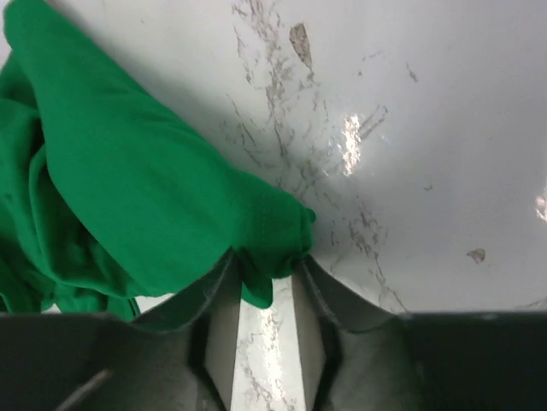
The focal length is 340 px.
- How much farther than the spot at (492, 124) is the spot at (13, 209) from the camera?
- 12.3 centimeters
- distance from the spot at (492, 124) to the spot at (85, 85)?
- 17.6 centimeters
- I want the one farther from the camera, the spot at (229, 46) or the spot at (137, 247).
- the spot at (137, 247)
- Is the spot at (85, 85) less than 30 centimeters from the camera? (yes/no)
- yes
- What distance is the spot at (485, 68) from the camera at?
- 9.4 centimeters
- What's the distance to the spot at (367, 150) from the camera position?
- 12.0 centimeters
